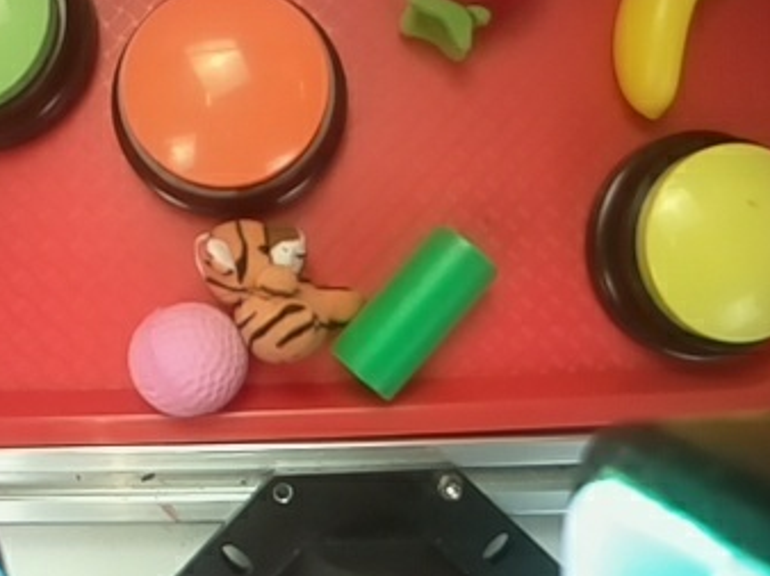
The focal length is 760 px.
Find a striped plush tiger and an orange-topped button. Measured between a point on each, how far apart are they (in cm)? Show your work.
Striped plush tiger: pixel (272, 292), depth ≈ 26.1 cm
Orange-topped button: pixel (226, 92), depth ≈ 25.3 cm
Offset across the image ≈ 6.9 cm
Depth offset = 26.1 − 25.3 = 0.8 cm
Total distance = √(offset across the image² + depth offset²) = √(6.9² + 0.8²) = 6.9 cm
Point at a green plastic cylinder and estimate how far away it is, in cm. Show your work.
Location: (413, 313)
Edges: (356, 379), (474, 244)
Span in pixels = √((474 − 356)² + (379 − 244)²) = 179 px
Actual span ≈ 6.2 cm
Distance = focal length × actual span / span in pixels = 760 × 6.2 / 179 = 26.3 cm
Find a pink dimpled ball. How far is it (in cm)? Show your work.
Location: (187, 358)
Edges: (131, 371), (245, 348)
Span in pixels = √((245 − 131)² + (371 − 348)²) = 116 px
Actual span ≈ 4.0 cm
Distance = focal length × actual span / span in pixels = 760 × 4.0 / 116 = 26.2 cm
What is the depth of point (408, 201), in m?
0.287
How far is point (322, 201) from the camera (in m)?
0.285
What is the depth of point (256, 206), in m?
0.275
